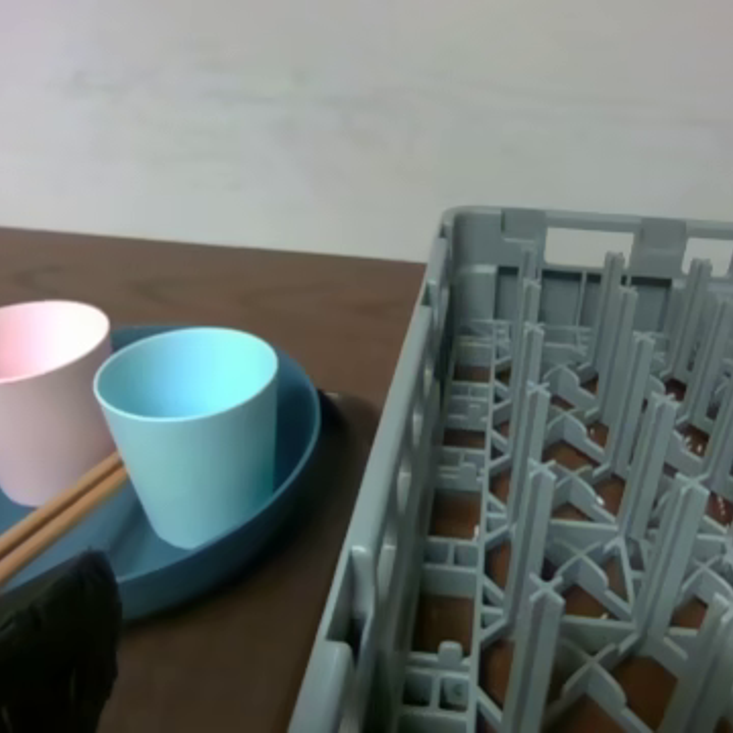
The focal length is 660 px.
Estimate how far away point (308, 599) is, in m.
0.290
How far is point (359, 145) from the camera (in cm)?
57.0
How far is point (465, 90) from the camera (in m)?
0.536
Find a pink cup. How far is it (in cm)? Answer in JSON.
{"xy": [25, 434], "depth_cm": 29.3}
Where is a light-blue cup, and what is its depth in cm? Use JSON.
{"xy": [188, 383], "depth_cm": 31.4}
